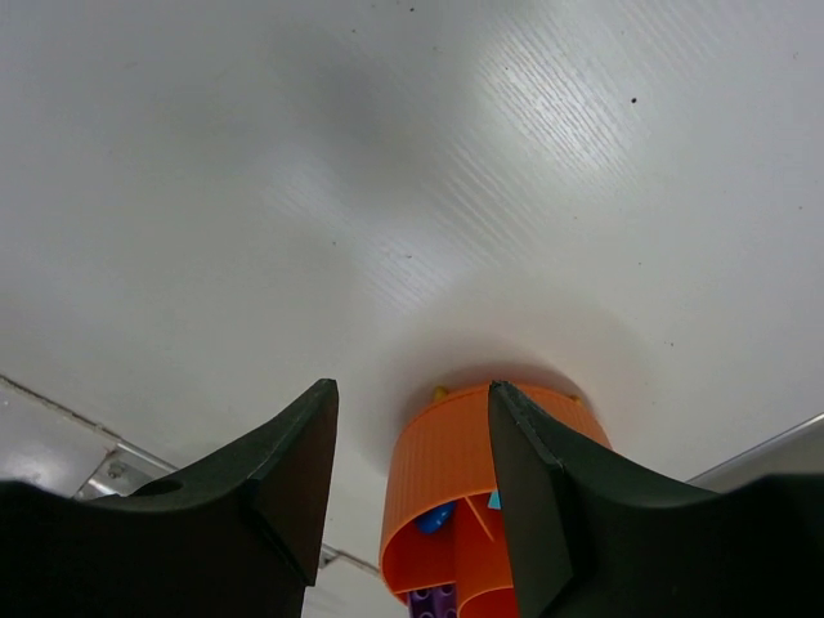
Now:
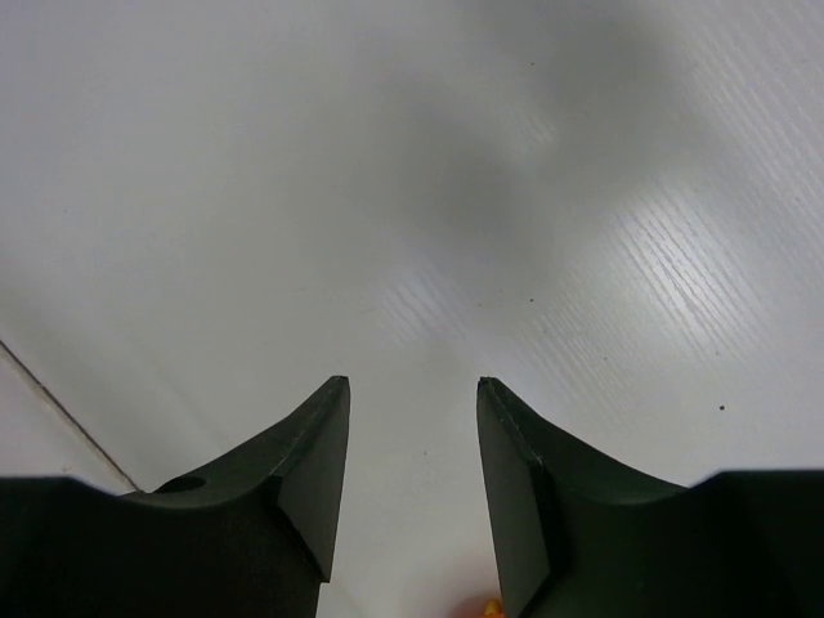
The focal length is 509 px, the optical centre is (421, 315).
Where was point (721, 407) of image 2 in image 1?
[634, 99]
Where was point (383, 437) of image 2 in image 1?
[282, 236]
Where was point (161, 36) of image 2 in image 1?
out of view
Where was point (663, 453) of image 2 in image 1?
[582, 171]
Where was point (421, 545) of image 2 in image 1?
[355, 351]
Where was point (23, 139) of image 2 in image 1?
out of view
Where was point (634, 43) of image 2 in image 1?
out of view
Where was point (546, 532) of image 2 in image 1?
on the gripper
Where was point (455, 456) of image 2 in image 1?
[367, 236]
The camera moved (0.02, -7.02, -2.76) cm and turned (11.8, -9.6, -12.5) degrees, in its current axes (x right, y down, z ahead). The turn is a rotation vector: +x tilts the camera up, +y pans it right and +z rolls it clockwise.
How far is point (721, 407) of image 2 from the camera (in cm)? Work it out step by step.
Same point in image 1: (634, 99)
Lens distortion: small
Without the rotation = (634, 99) rotated by (-11.8, 9.6, 12.5) degrees = (760, 261)
Disparity in y = 261 - 407 = -146 px
Pixels from centre = 261 - 315 = -54 px
Depth = (focal length · move down - pixels from centre · move ahead) / disparity = (509 · (-7.02) - (-54) · (-2.76)) / (-146) = (-3573.18 - 149.04) / (-146) = -3722.22 / (-146) = 25.5 cm
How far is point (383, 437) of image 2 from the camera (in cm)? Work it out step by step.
Same point in image 1: (282, 236)
Lens distortion: small
Without the rotation = (282, 236) rotated by (-11.8, 9.6, 12.5) degrees = (380, 324)
Disparity in y = 324 - 437 = -113 px
Pixels from centre = 324 - 315 = 9 px
Depth = (focal length · move down - pixels from centre · move ahead) / disparity = (509 · (-7.02) - 9 · (-2.76)) / (-113) = (-3573.18 - (-24.84)) / (-113) = -3548.34 / (-113) = 31.4 cm
